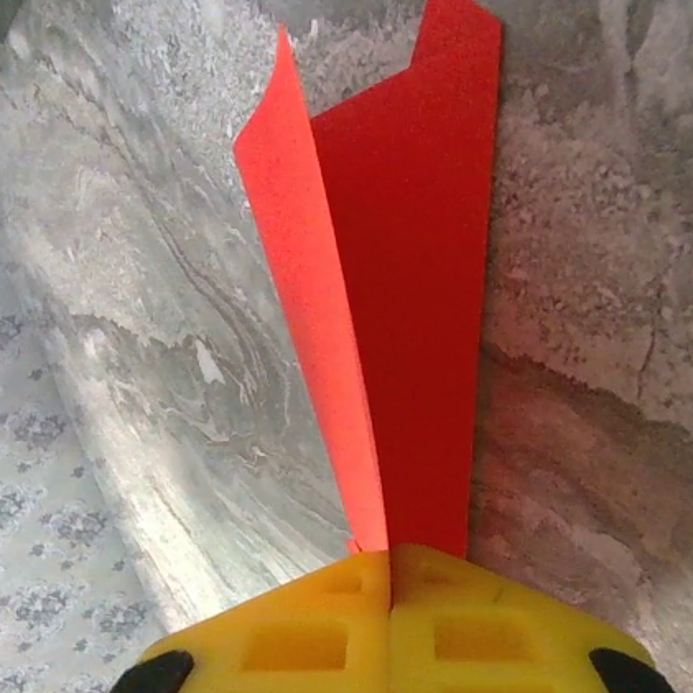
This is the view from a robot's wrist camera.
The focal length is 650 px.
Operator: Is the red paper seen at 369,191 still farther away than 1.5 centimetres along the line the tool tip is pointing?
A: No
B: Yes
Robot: B
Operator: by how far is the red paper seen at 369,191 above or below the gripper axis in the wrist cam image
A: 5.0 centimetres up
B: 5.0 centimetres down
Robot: A
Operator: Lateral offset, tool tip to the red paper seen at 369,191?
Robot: 0.3 centimetres left
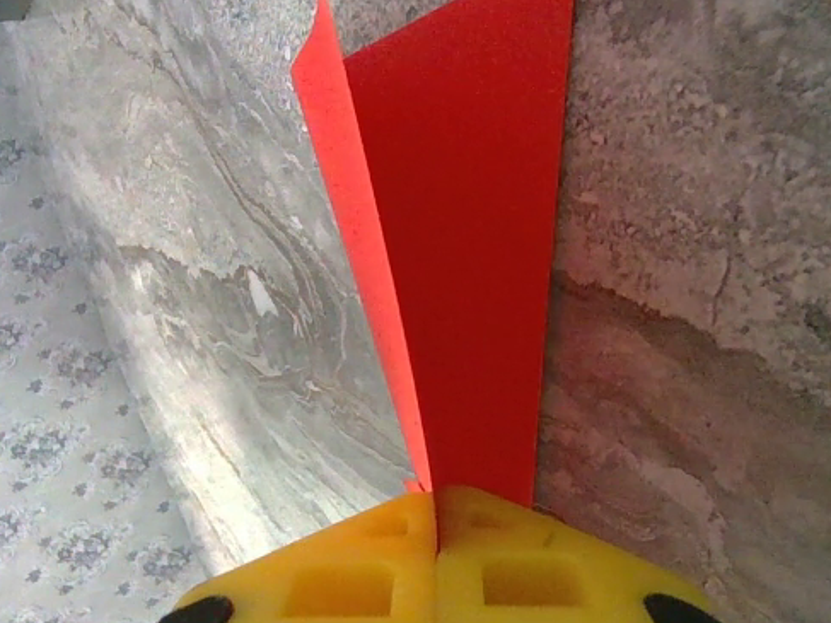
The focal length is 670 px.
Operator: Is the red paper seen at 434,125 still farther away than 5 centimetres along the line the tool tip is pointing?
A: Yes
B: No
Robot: B
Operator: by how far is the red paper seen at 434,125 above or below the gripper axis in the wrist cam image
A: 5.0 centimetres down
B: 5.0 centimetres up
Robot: B
